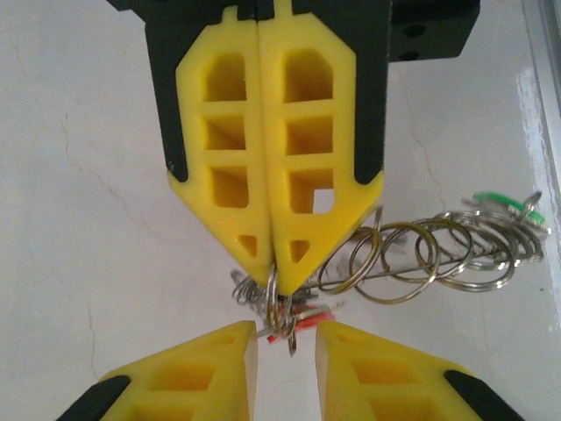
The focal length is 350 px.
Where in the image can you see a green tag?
[506, 199]

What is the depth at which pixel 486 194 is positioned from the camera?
9.16 inches

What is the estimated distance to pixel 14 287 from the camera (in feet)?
1.34

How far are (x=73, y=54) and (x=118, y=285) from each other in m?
0.30

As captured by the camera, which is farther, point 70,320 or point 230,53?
point 70,320

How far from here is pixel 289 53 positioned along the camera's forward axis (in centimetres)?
7.0

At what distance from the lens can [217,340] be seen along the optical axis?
79 mm

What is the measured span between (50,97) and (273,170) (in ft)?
1.59

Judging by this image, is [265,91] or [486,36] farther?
[486,36]

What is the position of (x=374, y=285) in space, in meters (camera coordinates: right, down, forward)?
(0.071, 0.057, 0.261)

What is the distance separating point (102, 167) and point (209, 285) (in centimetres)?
19.3

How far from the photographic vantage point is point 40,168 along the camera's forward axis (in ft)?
1.39

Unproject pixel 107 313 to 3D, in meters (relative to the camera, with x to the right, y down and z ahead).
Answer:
(-0.178, 0.106, 0.350)

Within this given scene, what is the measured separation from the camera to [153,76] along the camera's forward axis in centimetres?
7.9

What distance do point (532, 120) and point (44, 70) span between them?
0.55 metres

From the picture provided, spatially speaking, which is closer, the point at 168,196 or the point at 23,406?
the point at 168,196

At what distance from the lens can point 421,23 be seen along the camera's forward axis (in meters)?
0.10

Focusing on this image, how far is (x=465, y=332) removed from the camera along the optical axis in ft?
0.77

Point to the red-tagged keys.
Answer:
(308, 321)
